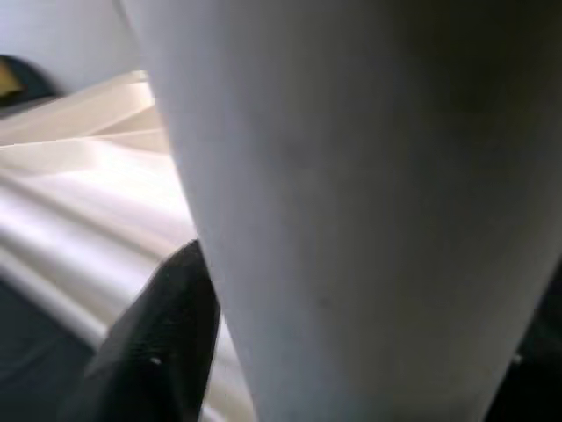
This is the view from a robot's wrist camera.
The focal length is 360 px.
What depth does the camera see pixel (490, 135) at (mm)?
42 mm
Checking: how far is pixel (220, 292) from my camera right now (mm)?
59 mm
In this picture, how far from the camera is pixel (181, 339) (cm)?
6.2 cm
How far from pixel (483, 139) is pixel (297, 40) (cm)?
2.5 cm
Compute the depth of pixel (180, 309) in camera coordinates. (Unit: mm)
65 mm
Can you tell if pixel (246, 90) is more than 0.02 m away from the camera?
yes
